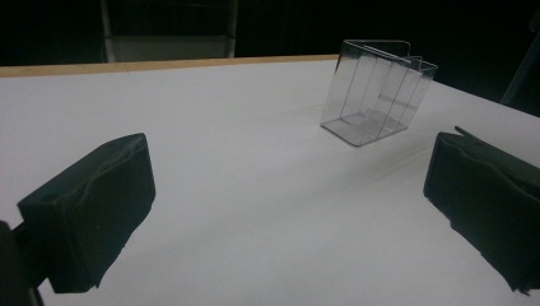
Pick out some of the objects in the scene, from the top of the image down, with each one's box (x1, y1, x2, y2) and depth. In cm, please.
- chair: [101, 0, 238, 62]; 158.9 cm
- clear plastic container: [321, 40, 438, 147]; 28.9 cm

